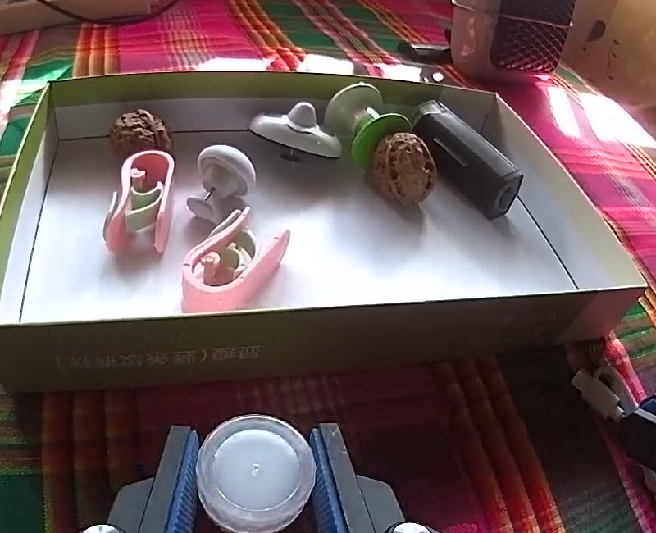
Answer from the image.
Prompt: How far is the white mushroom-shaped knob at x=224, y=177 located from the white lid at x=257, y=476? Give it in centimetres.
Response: Around 12.8 cm, point to point.

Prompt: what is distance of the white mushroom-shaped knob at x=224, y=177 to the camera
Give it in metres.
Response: It's about 0.198 m away.

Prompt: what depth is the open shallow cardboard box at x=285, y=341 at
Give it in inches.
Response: 5.5 in from the camera.

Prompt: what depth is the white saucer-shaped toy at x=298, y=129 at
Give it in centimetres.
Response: Somewhere near 22.0 cm.

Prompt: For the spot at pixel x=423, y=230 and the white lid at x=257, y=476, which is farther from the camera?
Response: The spot at pixel x=423, y=230 is more distant.

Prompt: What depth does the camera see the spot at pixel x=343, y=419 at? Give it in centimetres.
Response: Around 15.5 cm.

